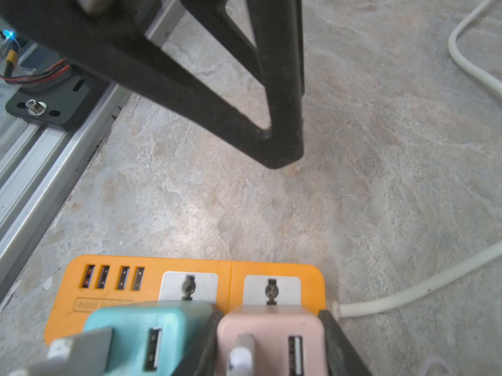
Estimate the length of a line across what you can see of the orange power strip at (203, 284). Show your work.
Actual size ≈ 15.5 cm
Endpoints: (55, 301), (320, 271)
Size in pixels = √((320 − 55)² + (301 − 271)²) = 267 px
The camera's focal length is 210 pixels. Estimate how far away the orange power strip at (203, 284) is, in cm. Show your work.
Depth = focal length × actual size ÷ size in pixels = 210 × 15.5 ÷ 267 = 12.2 cm
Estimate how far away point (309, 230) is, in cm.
17.1
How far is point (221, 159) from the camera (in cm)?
19.7
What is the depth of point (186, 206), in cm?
18.0
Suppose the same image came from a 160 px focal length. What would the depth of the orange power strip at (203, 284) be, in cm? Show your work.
Depth = focal length × actual size ÷ size in pixels = 160 × 15.5 ÷ 267 = 9.3 cm
